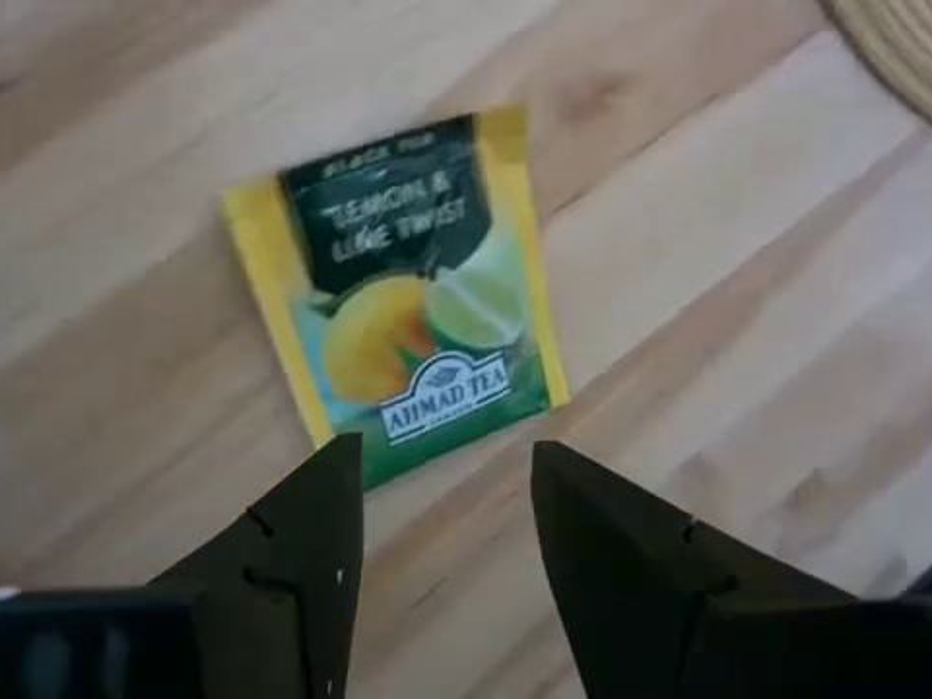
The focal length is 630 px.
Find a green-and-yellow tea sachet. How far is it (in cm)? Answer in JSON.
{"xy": [387, 232], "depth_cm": 13.5}
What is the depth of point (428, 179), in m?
0.134
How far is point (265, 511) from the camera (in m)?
0.076
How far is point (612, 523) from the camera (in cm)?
7.6
